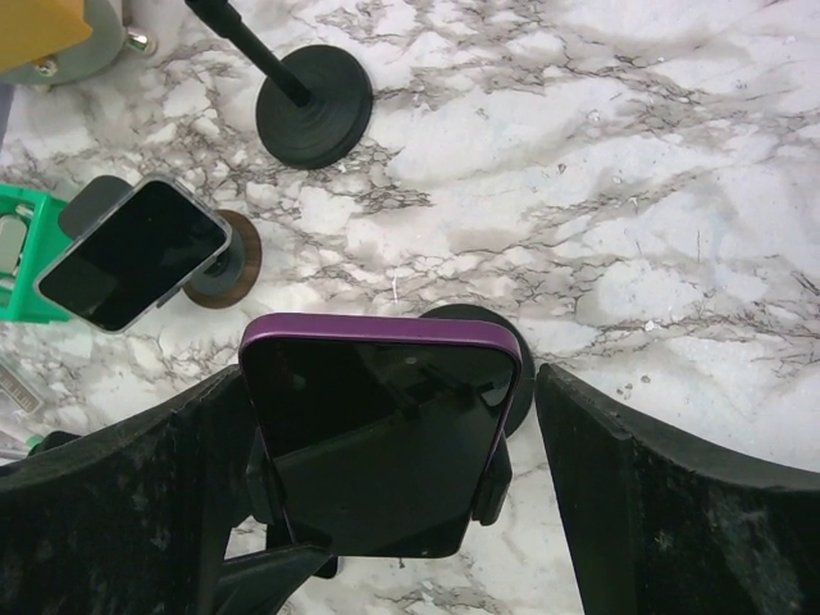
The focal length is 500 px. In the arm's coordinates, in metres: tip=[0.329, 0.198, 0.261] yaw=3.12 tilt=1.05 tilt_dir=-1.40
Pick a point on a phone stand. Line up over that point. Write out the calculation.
Phone stand: at (314, 103)
Where the gripper would land: (394, 377)
Gap right in the image: about -0.153 m
Gap up in the image: about 0.242 m
Image right, in the arm's axes = (cos(yaw), sin(yaw)) = (cos(3.12), sin(3.12)) = (-1.000, 0.022)
Image up, in the arm's axes = (-sin(yaw), cos(yaw)) = (-0.022, -1.000)
Move = gap right * image right + gap up * image up = -0.153 * (-1.000, 0.022) + 0.242 * (-0.022, -1.000) = (0.148, -0.245) m
Target = tip + move = (0.329, 0.198) + (0.148, -0.245) = (0.477, -0.047) m
Length of the move = sqrt(0.148^2 + (-0.245)^2) = 0.286 m
Lined up already (within 0.02 m)? 0.286 >= 0.02, so no
